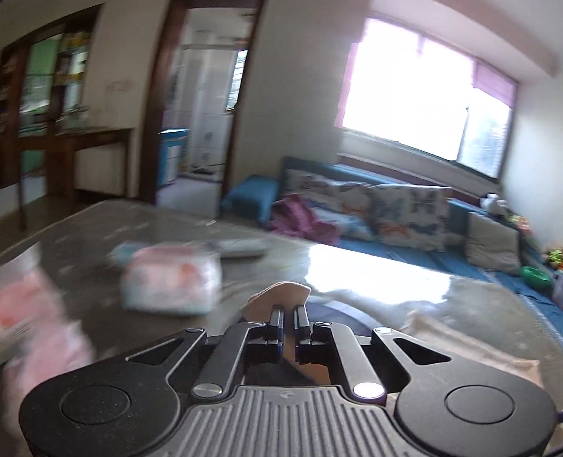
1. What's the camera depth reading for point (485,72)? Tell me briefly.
In camera coordinates, point (485,72) has a depth of 215 centimeters.
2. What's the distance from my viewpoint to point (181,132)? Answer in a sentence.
In this image, the depth of point (181,132) is roughly 308 centimeters.
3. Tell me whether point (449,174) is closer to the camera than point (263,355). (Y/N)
N
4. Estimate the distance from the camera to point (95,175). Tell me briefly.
The depth at point (95,175) is 215 centimeters.
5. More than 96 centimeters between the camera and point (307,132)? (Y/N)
Y
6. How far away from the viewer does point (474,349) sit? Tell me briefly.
The distance between the lens and point (474,349) is 35 centimeters.
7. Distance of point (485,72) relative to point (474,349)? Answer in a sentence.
A string stretched from point (474,349) to point (485,72) would measure 338 centimeters.
